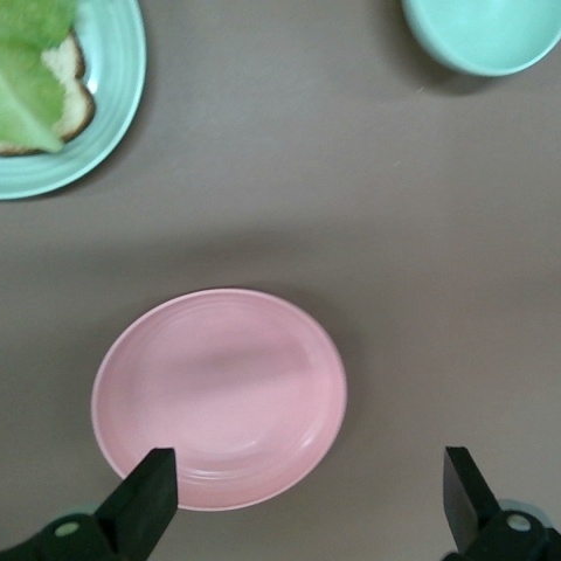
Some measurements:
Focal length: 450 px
[request] Relative to my fingertips, how far to the side is the blue plate at pixel (109, 28), in inches?
[reply] left: 5.6
[request] The green bowl at pixel (485, 37) sits on which side of the fingers, left or right?
[reply] right
[request] is the gripper right of the pink plate at pixel (226, 376)
(Y/N)
[reply] Y
